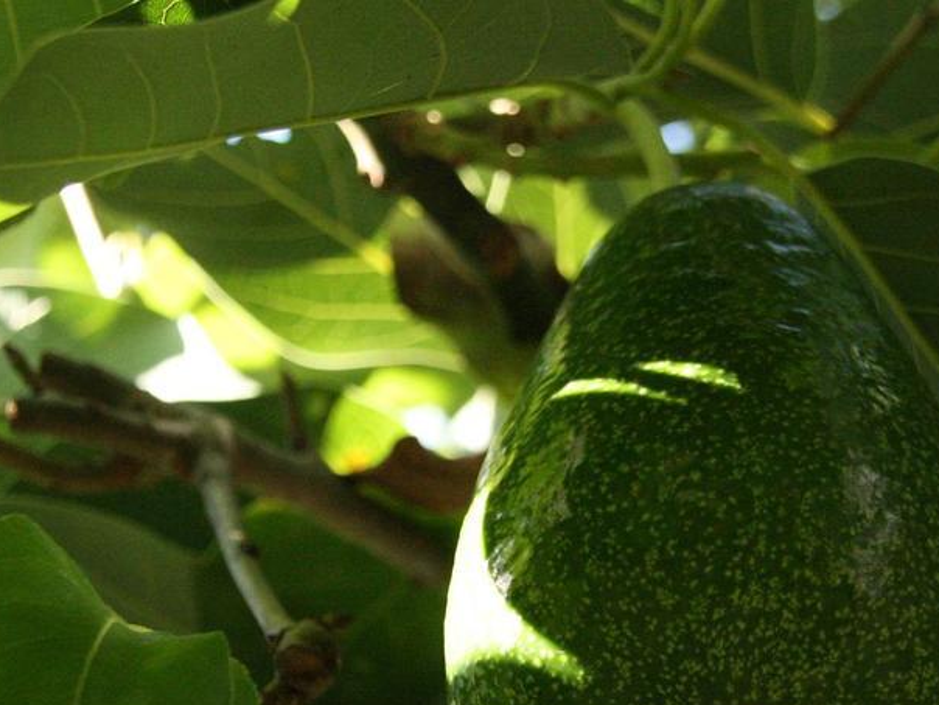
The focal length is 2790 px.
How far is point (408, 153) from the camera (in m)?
0.54
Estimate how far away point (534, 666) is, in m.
0.38
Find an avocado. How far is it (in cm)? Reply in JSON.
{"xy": [726, 598], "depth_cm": 37.2}
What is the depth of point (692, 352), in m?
0.40
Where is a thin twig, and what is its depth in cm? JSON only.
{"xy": [247, 470], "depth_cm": 50.1}
